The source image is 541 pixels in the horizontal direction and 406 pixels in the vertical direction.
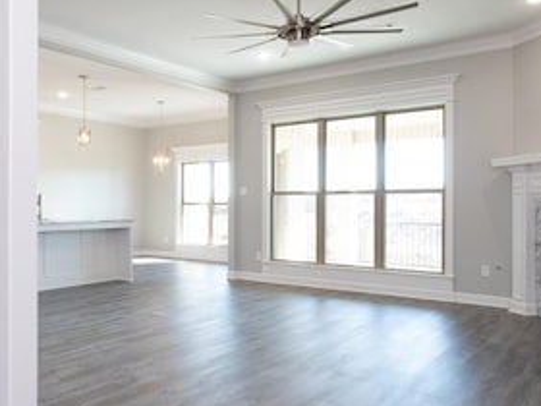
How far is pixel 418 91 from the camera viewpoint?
7.11 m

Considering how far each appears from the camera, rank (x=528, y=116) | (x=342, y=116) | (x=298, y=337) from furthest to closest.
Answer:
(x=342, y=116), (x=528, y=116), (x=298, y=337)

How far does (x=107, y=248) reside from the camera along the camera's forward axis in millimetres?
7521

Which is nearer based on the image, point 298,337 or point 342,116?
point 298,337

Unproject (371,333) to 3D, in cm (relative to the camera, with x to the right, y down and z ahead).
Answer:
(82, 112, 503)

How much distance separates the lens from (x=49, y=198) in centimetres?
990

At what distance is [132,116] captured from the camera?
36.6 feet

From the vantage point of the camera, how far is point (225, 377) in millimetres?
3550

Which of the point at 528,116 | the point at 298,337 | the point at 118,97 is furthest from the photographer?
the point at 118,97

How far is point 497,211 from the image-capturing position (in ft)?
21.8

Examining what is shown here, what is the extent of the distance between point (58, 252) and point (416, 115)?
4774 millimetres

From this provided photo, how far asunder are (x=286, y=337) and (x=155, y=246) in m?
7.73

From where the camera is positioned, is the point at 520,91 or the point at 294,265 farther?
the point at 294,265

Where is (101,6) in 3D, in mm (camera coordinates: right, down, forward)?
(-1594, -1845, 4977)

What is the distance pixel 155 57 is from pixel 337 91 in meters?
2.44

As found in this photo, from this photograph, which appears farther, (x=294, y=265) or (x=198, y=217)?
(x=198, y=217)

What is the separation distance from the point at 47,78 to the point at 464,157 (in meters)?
5.59

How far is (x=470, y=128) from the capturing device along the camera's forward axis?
6.83 m

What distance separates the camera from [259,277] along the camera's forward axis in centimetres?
820

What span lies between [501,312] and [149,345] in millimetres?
3873

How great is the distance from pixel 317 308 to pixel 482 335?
1576mm

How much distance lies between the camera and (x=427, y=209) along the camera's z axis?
7.20 metres

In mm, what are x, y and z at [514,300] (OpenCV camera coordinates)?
(2410, 1006, 6326)
